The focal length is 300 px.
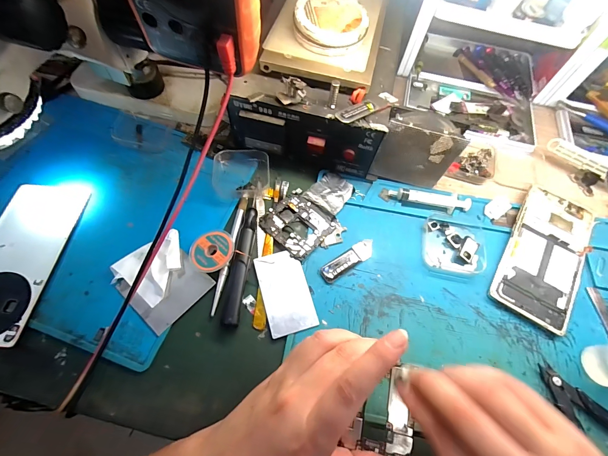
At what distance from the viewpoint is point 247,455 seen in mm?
194

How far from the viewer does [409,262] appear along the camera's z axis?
0.32m

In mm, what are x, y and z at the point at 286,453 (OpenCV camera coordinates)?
(-10, 137, 181)

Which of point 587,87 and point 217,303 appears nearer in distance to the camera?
point 217,303

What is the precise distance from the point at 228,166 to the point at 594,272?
424 millimetres

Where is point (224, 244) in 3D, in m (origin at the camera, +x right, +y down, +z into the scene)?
(-0.079, 0.016, 0.298)

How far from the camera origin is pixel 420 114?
298 mm

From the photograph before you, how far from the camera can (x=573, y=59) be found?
385mm

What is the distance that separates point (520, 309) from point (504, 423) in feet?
0.55

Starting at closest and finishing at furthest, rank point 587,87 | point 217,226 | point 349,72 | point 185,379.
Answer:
point 185,379, point 349,72, point 217,226, point 587,87

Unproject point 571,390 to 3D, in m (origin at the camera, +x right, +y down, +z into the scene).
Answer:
(0.240, 0.146, 0.268)

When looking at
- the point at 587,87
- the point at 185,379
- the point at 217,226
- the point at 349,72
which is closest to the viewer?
the point at 185,379

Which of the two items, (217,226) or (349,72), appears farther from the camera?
(217,226)

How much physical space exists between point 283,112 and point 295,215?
108 mm

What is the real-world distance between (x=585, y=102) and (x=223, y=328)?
581mm

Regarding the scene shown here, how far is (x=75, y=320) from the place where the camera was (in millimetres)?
274

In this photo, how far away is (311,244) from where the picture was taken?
1.038 ft

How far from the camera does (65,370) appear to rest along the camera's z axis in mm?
259

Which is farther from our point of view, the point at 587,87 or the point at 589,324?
the point at 587,87

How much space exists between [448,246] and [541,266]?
0.10m

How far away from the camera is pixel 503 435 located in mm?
165

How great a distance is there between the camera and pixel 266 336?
28.0 centimetres

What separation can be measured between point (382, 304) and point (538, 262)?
0.17 m
